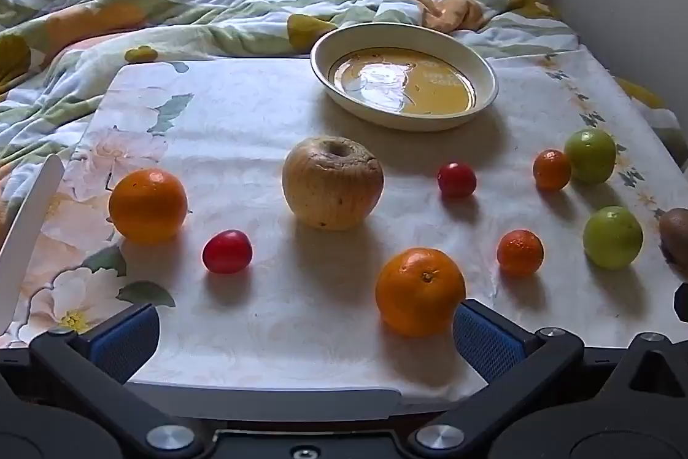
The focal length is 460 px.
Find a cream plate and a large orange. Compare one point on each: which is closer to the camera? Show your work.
Cream plate: at (409, 78), depth ~ 47.5 cm
Large orange: at (420, 289), depth ~ 25.7 cm
Depths: 25.7 < 47.5
Closer to the camera: large orange
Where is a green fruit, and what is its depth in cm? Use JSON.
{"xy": [614, 236], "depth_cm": 28.9}
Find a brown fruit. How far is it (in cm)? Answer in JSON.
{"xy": [685, 233], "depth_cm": 29.9}
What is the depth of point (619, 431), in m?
0.05
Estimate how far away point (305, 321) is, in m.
0.29
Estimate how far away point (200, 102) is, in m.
0.45
